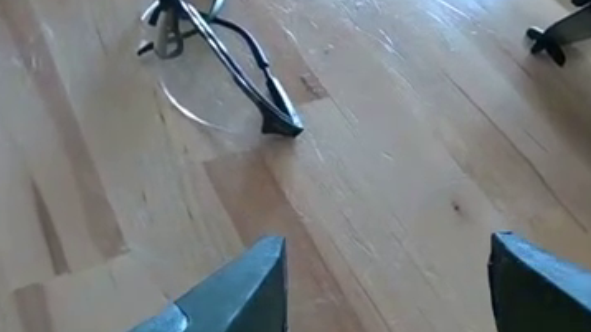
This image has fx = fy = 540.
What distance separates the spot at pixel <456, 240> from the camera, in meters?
0.258 meters.

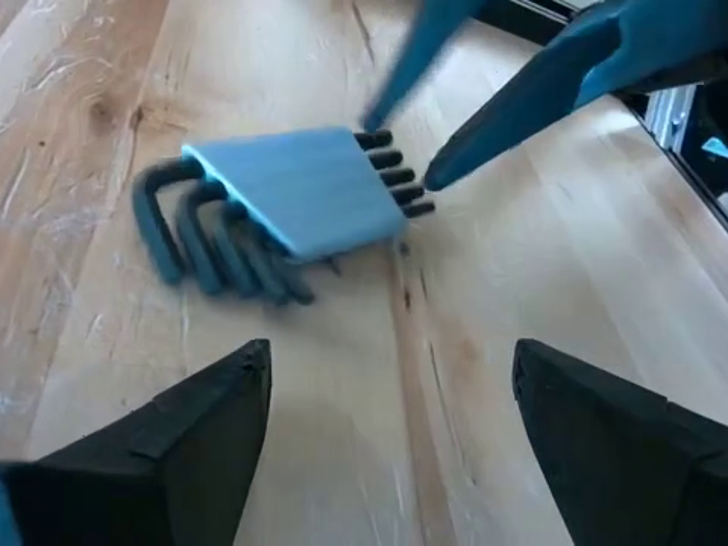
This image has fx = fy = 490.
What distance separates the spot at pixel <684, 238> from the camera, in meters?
0.261 meters.

